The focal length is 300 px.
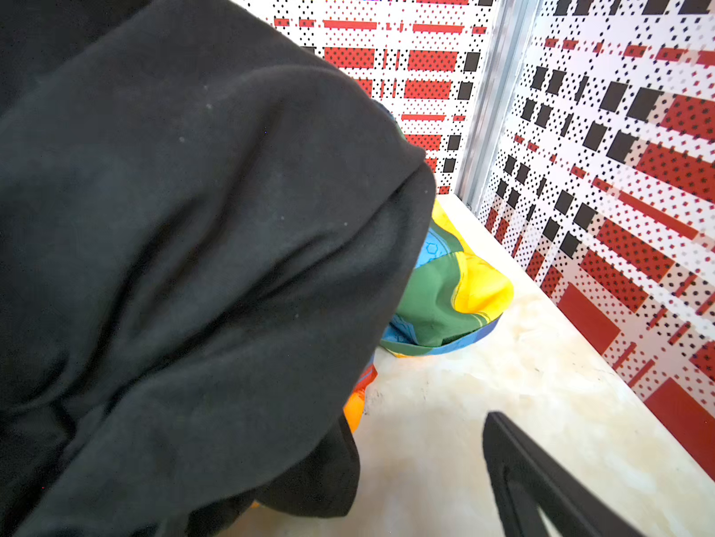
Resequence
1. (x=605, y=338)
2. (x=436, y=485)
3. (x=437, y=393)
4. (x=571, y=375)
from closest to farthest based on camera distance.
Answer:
(x=436, y=485) → (x=437, y=393) → (x=571, y=375) → (x=605, y=338)

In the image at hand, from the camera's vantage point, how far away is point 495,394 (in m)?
0.228

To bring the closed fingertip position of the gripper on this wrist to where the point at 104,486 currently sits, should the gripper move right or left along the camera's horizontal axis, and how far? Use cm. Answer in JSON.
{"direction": "left", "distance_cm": 4.1}

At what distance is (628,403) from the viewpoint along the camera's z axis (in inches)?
9.06

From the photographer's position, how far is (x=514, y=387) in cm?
23.3

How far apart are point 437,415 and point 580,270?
0.799ft

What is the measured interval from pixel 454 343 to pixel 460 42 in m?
0.378

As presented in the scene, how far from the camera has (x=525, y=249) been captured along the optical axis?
415 mm

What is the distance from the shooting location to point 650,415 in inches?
8.82

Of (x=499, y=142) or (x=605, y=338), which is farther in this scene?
(x=499, y=142)

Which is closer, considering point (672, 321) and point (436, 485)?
point (436, 485)

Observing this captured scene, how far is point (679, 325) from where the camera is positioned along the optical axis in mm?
253

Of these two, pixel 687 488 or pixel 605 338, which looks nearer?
pixel 687 488

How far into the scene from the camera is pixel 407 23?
38.0 centimetres

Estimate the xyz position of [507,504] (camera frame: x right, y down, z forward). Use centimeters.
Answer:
(4.0, 5.9, 8.3)

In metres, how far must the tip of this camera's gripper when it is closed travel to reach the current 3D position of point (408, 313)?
0.097

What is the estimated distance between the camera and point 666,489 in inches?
7.44

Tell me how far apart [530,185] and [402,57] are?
23.4cm

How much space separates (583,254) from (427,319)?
253 mm

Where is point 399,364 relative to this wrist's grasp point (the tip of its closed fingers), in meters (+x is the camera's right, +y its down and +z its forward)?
(0.037, 0.022, 0.145)

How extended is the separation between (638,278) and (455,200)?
23.8 cm

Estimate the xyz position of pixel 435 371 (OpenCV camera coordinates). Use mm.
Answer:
(61, 75, 239)

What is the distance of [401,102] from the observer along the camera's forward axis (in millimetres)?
435

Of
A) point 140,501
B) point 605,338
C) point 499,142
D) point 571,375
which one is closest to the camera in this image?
point 140,501

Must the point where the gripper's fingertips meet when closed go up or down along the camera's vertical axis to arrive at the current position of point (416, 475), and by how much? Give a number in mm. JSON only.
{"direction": "down", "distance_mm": 67}

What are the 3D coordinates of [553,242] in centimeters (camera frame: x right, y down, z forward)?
(23.4, -3.0, 36.9)

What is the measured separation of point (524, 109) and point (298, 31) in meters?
0.306
